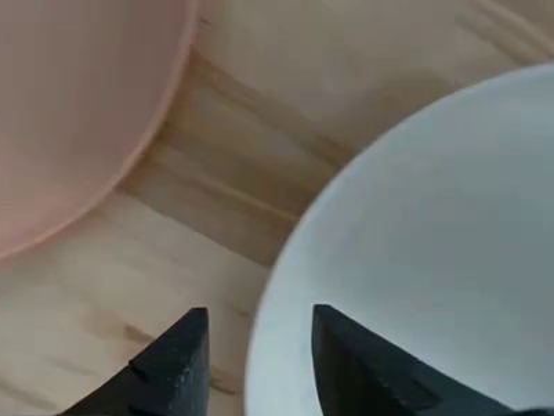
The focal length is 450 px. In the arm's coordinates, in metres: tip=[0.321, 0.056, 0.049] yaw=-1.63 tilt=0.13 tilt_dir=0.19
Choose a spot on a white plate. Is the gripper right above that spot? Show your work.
White plate: pixel (470, 241)
Going straight down, the gripper lands at: (253, 261)
Gap right in the picture ≈ 0.080 m
Gap up in the picture ≈ 0.008 m
Picture right, in the arm's axes = (cos(yaw), sin(yaw)) = (cos(-1.63), sin(-1.63)) = (-0.059, -0.998)
Picture up, in the arm's axes = (-sin(yaw), cos(yaw)) = (0.998, -0.059)
Move = gap right · picture right + gap up · picture up = 0.080 · (-0.059, -0.998) + 0.008 · (0.998, -0.059) = (0.003, -0.080) m
Goal = tip + move = (0.321, 0.056) + (0.003, -0.080) = (0.324, -0.024) m
Length of the move = √(0.003² + (-0.080)²) = 0.080 m
Lined up (within 0.02 m)? 0.080 ≥ 0.02, so no
